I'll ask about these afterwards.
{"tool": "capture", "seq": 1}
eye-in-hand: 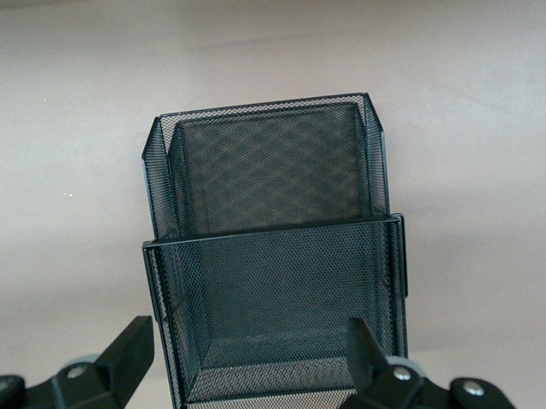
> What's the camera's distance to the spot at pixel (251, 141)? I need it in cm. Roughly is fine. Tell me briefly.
Roughly 45 cm from the viewpoint.
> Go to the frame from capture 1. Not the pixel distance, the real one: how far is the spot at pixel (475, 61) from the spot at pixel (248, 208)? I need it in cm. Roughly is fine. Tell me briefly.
I get 36 cm.
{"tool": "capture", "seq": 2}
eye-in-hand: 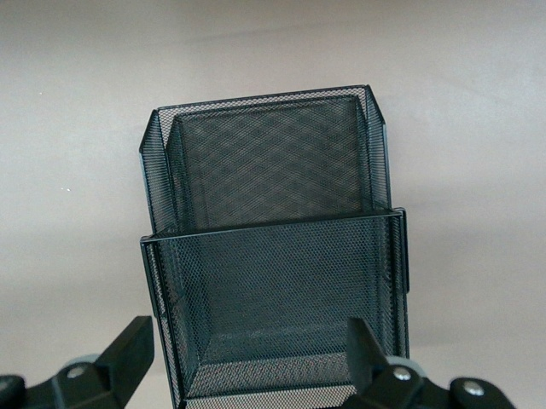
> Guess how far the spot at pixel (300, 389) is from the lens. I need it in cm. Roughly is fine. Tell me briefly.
It's roughly 36 cm from the lens.
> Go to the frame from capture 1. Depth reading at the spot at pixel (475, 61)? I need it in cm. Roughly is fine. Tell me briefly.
Around 43 cm.
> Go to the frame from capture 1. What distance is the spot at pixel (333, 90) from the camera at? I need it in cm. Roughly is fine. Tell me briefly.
It's 44 cm away.
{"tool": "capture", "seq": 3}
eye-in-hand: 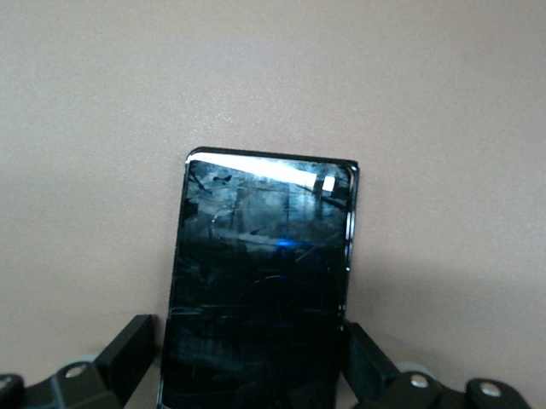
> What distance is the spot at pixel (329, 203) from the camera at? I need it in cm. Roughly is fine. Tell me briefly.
14 cm or so.
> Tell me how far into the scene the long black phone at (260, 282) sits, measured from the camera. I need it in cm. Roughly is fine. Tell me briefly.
14 cm, roughly.
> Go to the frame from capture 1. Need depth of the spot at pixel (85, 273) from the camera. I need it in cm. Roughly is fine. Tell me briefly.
Roughly 48 cm from the viewpoint.
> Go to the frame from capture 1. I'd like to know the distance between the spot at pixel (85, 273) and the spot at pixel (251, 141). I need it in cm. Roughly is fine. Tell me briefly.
31 cm or so.
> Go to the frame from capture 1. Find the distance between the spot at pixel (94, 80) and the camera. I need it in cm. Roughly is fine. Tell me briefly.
Somewhere near 45 cm.
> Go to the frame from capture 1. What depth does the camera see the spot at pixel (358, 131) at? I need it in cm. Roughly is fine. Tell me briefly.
Estimated at 44 cm.
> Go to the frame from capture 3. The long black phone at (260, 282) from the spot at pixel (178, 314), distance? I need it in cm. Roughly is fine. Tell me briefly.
About 4 cm.
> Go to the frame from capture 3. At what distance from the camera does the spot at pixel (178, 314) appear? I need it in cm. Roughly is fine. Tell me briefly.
Around 14 cm.
